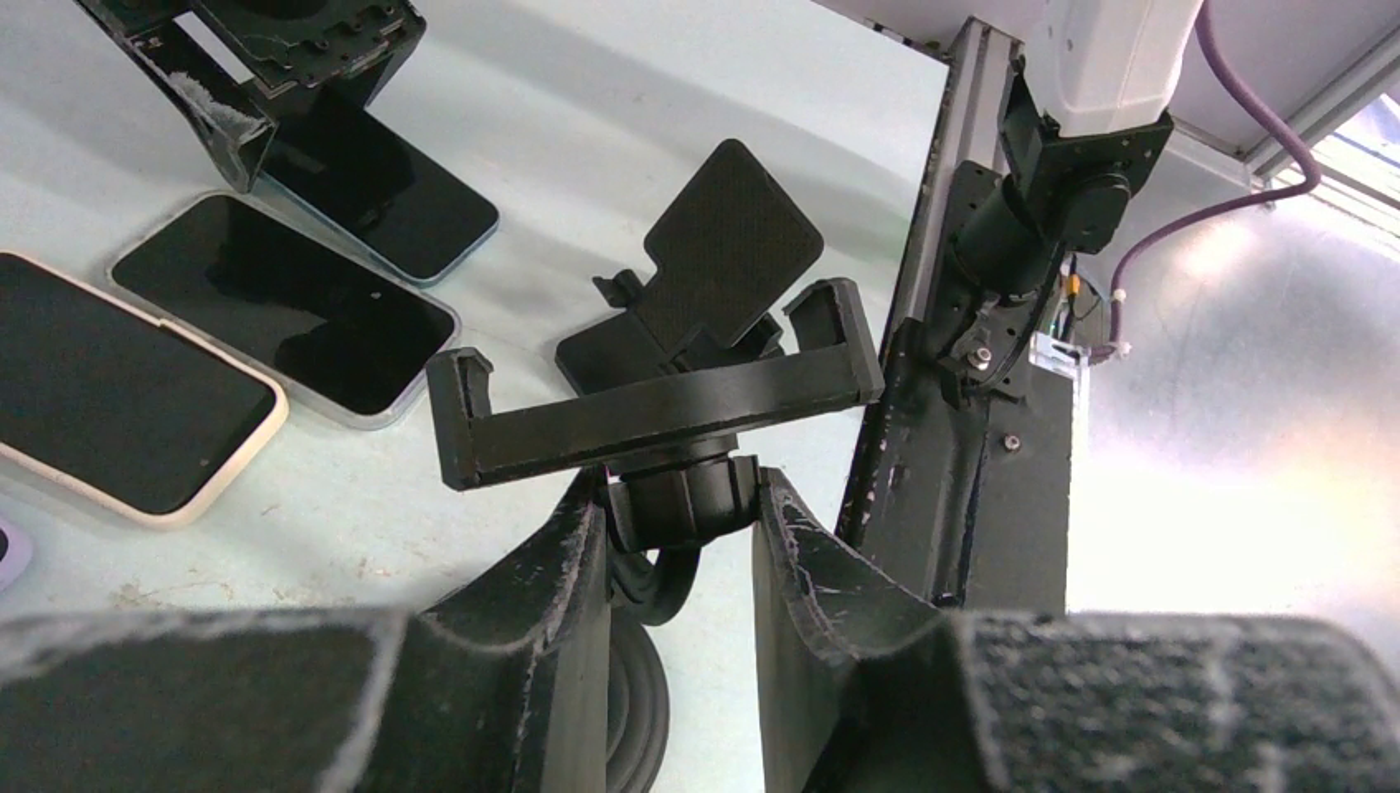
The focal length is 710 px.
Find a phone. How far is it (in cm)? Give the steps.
Location: (137, 417)
Edge pixels: (72, 489), (151, 318)
Size in the image = sqrt((151 - 72)^2 + (489 - 318)^2) = 188 px
Real size: about 8.0 cm
Depth = focal length * real size / size in the image = 710 * 8.0 / 188 = 30.2 cm
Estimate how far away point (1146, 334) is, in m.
0.508
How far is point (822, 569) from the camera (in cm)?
8.9
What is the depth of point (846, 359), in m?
0.123
